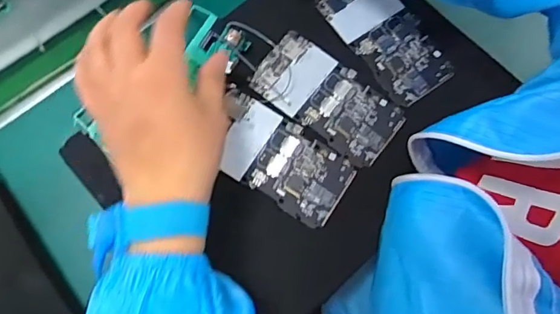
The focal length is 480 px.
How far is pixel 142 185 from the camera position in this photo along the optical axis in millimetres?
277

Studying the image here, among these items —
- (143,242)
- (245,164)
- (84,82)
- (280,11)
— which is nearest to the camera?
(143,242)

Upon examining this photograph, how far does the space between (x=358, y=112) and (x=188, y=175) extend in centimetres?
18.8

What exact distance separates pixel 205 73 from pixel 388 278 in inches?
7.16

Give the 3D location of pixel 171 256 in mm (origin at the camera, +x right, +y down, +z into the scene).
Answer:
(-60, 55, 267)

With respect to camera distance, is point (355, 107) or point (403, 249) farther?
point (355, 107)

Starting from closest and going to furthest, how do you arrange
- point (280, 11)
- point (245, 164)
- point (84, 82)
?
1. point (84, 82)
2. point (245, 164)
3. point (280, 11)

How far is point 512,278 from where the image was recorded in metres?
0.208

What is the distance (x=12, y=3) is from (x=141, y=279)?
33.2 centimetres

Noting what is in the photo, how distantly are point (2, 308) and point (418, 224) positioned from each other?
32.4 cm

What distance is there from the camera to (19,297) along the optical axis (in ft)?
1.246

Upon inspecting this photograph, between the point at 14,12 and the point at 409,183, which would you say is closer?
the point at 409,183

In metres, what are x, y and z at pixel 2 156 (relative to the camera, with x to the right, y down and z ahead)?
(-0.258, 0.000, 0.446)

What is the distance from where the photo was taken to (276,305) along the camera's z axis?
39.4 cm

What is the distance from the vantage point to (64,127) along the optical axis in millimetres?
454

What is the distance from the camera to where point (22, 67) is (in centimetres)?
44.7

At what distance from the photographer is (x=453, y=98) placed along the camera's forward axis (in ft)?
1.393

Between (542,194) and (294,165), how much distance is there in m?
0.186

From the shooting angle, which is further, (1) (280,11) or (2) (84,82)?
(1) (280,11)

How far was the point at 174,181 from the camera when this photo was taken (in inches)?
11.08

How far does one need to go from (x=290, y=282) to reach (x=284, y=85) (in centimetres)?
16.8

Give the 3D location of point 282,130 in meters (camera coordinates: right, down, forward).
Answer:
(0.002, -0.023, 0.412)

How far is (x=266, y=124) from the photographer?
41.3 cm
